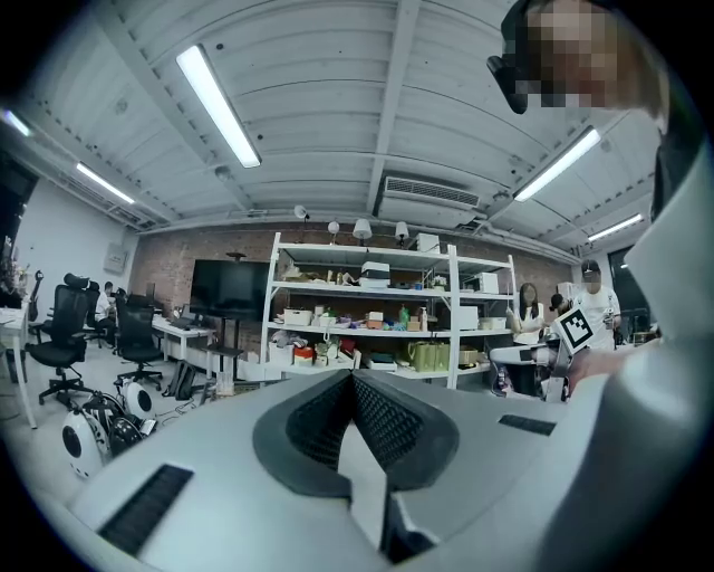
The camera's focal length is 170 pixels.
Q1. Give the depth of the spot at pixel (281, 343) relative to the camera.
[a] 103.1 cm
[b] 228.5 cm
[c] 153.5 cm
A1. [c] 153.5 cm

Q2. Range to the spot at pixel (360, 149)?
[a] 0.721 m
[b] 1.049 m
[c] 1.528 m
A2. [c] 1.528 m

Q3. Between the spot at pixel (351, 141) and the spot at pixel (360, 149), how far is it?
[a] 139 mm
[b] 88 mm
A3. [a] 139 mm

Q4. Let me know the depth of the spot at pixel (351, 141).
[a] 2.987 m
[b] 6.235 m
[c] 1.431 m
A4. [c] 1.431 m

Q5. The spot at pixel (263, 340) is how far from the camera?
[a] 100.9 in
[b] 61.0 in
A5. [b] 61.0 in

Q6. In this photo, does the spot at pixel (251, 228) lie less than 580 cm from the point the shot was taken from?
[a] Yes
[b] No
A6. [a] Yes

